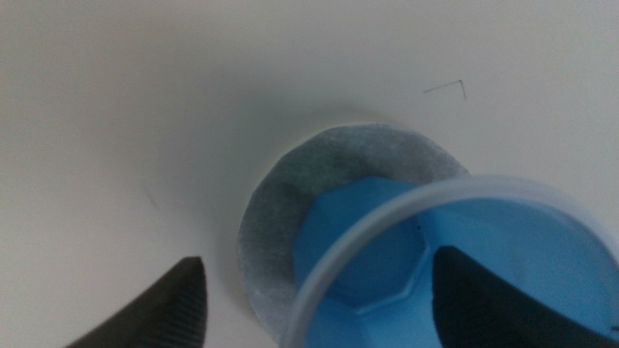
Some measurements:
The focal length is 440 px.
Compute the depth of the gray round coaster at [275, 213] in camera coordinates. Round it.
0.15 m
